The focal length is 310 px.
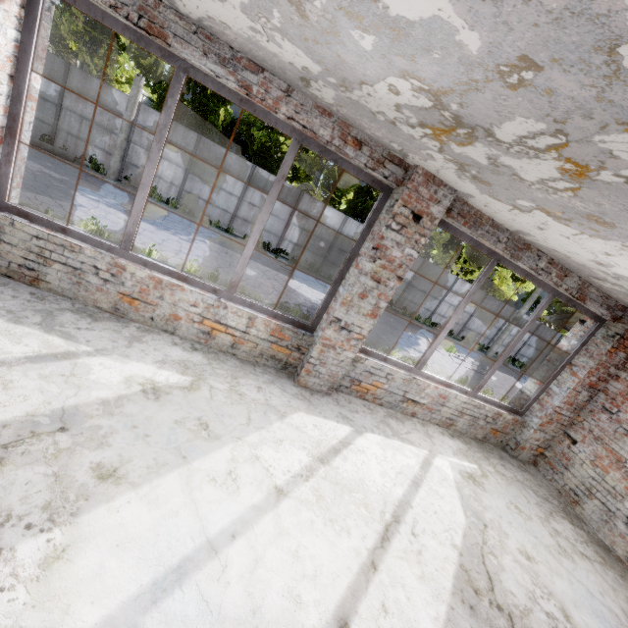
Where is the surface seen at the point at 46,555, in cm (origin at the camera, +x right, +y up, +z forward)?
(-147, -133, 173)

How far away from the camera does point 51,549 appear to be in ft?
5.79

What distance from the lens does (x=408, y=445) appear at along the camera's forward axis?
14.8ft

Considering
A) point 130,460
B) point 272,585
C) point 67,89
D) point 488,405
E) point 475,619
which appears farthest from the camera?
point 67,89

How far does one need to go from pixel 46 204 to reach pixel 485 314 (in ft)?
80.0

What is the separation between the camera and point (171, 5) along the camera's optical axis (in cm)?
282

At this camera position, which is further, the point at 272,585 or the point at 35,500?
the point at 272,585

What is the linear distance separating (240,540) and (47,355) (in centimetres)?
238

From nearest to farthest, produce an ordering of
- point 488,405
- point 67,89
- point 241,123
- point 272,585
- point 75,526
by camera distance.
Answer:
point 75,526 < point 272,585 < point 488,405 < point 67,89 < point 241,123

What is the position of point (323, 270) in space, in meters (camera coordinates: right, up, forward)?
(0.58, 2.71, 19.47)

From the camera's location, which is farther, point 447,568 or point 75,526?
point 447,568

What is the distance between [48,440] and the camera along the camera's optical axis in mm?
2258

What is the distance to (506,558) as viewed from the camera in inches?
135

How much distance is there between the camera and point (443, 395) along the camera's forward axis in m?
5.27

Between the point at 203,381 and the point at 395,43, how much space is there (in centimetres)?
340

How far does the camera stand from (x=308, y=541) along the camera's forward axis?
2.53 m

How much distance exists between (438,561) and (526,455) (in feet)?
13.6

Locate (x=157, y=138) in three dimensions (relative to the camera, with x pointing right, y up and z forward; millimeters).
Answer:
(-1661, 1859, 3332)

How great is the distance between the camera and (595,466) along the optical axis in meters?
5.20

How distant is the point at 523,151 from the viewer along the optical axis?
2.04 metres

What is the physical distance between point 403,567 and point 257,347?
9.39 feet

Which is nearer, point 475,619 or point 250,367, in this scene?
point 475,619

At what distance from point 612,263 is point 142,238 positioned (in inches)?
441
